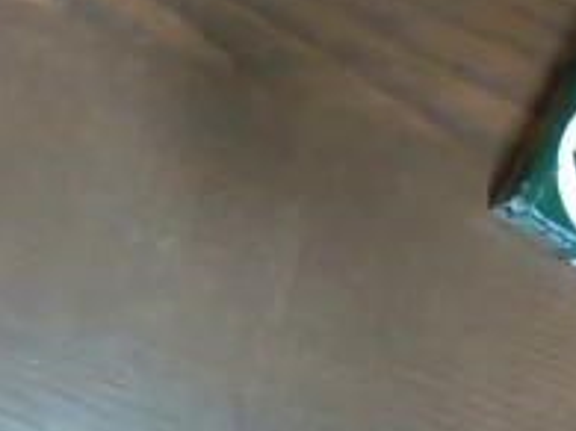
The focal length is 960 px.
1. How far does the spot at pixel x=264, y=231 lie from the point of view of this shot (cm)? Round it. Answer in JSON.
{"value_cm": 32}
2. What is the true 3D distance from the spot at pixel x=31, y=376 to the spot at pixel x=317, y=63 (cm)? Round it. Answer in JSON.
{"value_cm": 14}
3. Find the depth of the spot at pixel x=364, y=246. Use cm. Round it. Answer in JSON.
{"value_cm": 32}
4. What distance is the spot at pixel x=485, y=388 from the camera at (cm)? Round it. Answer in JSON.
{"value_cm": 32}
5. Estimate depth: the spot at pixel x=31, y=376. Use cm. Round it. Answer in JSON.
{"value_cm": 31}
6. Estimate the distance that separates the spot at pixel x=332, y=22 and the spot at pixel x=364, y=246. Use cm. Round it. Answer in JSON.
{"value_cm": 8}
7. What's the distance from my viewpoint to the spot at pixel x=332, y=22 (cm)? Round it. Answer in JSON.
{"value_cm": 33}
8. From where this photo was taken, how far away is the spot at pixel x=36, y=264 (cm)? Round it. Answer in JSON.
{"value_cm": 31}
